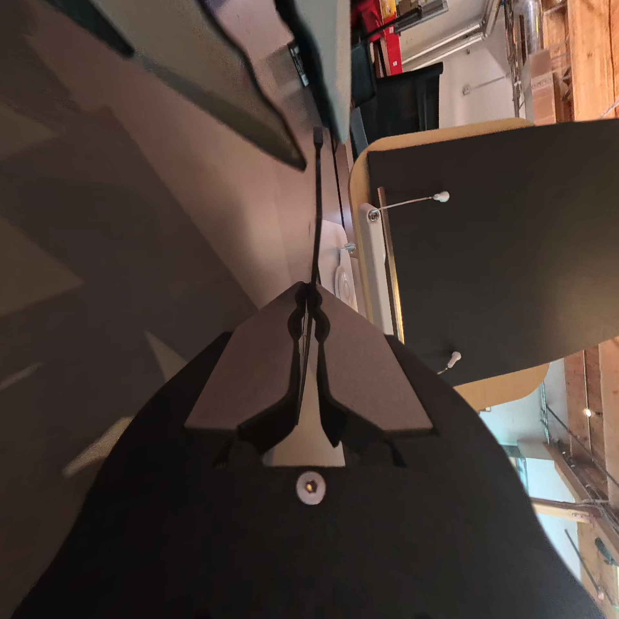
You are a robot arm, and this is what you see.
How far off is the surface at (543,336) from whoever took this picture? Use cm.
Close to 34.0 cm.
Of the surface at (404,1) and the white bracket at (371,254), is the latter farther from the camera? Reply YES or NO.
NO.
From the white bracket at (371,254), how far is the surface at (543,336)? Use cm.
26.9 cm
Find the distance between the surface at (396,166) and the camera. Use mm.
Looks like 273 mm.
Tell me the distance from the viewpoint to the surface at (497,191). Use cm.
Approximately 29.5 cm.
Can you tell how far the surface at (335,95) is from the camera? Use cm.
About 9.0 cm from the camera.
